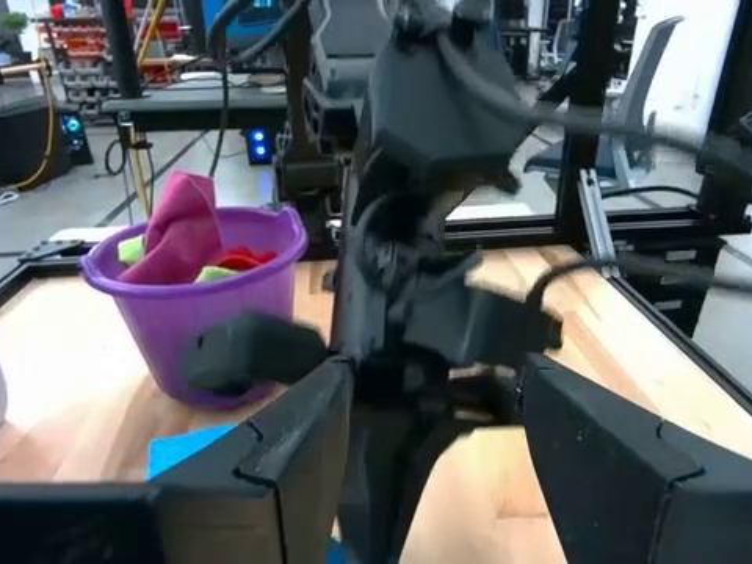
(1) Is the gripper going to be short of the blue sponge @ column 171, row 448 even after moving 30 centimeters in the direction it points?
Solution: No.
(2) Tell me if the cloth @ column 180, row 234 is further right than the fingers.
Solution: No.
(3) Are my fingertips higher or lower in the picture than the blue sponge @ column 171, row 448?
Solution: Higher.
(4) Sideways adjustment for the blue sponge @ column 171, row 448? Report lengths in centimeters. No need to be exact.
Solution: Left 17 centimeters.
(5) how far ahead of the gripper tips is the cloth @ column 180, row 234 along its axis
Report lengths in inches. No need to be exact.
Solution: 11 inches.
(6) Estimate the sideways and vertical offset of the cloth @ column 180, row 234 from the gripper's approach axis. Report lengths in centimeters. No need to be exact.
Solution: Left 18 centimeters; down 4 centimeters.
